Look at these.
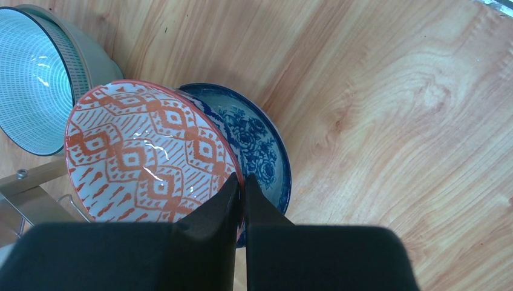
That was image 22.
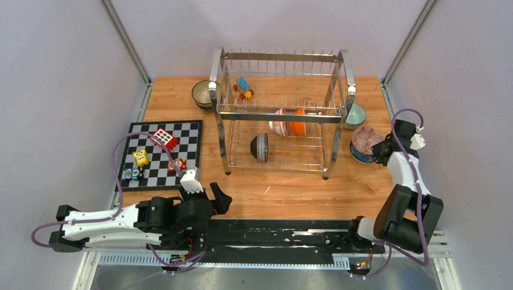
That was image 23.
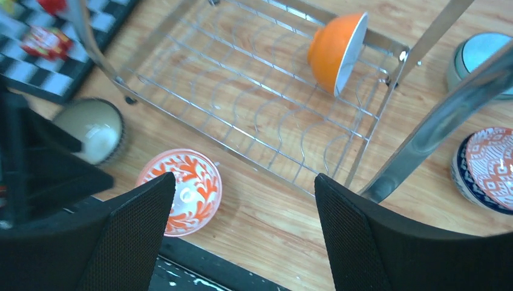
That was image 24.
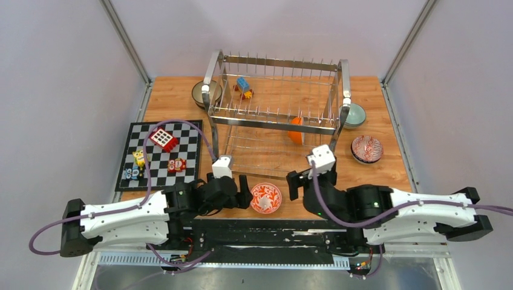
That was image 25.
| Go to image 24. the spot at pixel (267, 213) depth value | 38 cm. |
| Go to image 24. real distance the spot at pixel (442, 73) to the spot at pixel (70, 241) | 58 cm. |
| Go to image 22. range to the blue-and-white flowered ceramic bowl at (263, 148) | 20 cm. |
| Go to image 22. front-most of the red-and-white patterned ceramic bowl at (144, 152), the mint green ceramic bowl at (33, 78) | The red-and-white patterned ceramic bowl. |
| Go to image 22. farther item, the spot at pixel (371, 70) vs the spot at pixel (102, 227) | The spot at pixel (371, 70). |
